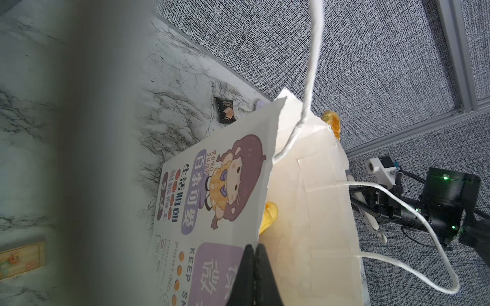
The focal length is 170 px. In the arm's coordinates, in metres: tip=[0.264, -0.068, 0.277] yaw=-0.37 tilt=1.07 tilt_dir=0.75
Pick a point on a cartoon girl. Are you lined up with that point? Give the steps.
Cartoon girl: at (232, 181)
Going straight down, the gripper lands at: (225, 253)
Gap right in the picture ≈ 0.004 m
Gap up in the picture ≈ 0.047 m
Picture right, in the arm's axes = (cos(yaw), sin(yaw)) = (cos(-0.37), sin(-0.37)) = (0.932, -0.362)
Picture up, in the arm's axes = (-sin(yaw), cos(yaw)) = (0.362, 0.932)
Move = gap right * picture right + gap up * picture up = 0.004 * (0.932, -0.362) + 0.047 * (0.362, 0.932) = (0.021, 0.042) m
Goal = tip + move = (0.264, -0.068) + (0.021, 0.042) = (0.285, -0.026) m
Distance to move = sqrt(0.021^2 + 0.042^2) = 0.047 m
Lined up (within 0.02 m)? 0.047 >= 0.02, so no
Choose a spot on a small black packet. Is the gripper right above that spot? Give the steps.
Small black packet: at (225, 104)
Going straight down, the gripper lands at: (225, 253)
Gap right in the picture ≈ 0.110 m
Gap up in the picture ≈ 0.322 m
Picture right, in the arm's axes = (cos(yaw), sin(yaw)) = (cos(-0.37), sin(-0.37)) = (0.932, -0.362)
Picture up, in the arm's axes = (-sin(yaw), cos(yaw)) = (0.362, 0.932)
Move = gap right * picture right + gap up * picture up = 0.110 * (0.932, -0.362) + 0.322 * (0.362, 0.932) = (0.219, 0.260) m
Goal = tip + move = (0.264, -0.068) + (0.219, 0.260) = (0.483, 0.192) m
Distance to move = sqrt(0.219^2 + 0.260^2) = 0.340 m
Lined up (within 0.02 m)? 0.340 >= 0.02, so no
